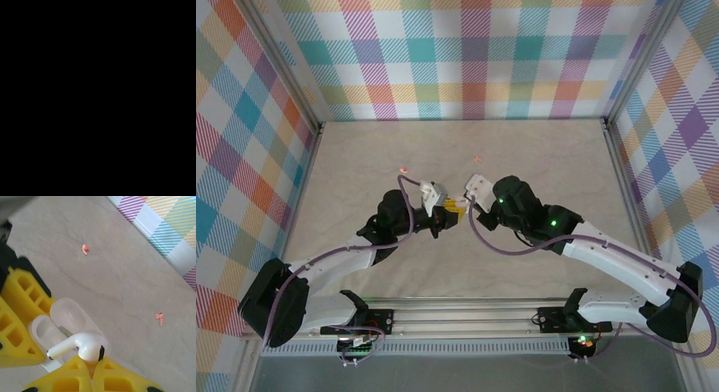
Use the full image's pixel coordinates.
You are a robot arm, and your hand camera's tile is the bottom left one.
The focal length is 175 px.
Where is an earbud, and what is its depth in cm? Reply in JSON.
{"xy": [84, 349], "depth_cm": 8.5}
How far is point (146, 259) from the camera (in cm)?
55.3
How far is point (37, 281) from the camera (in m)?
0.134
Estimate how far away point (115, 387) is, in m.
0.071
